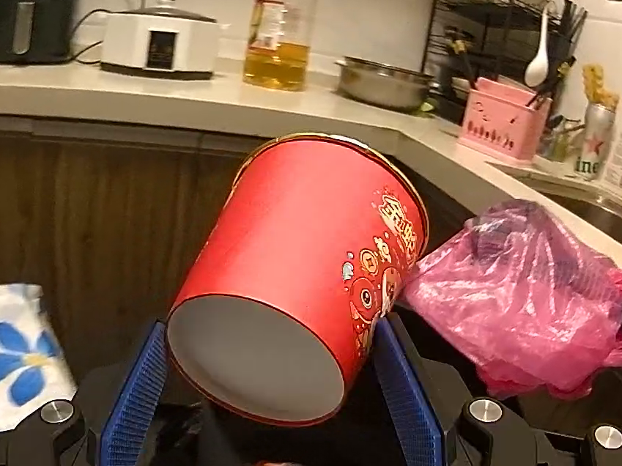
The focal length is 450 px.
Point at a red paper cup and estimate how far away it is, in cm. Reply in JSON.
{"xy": [315, 240], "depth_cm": 11.5}
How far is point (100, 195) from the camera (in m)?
0.73
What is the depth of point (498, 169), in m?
0.62
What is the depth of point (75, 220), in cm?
73.6
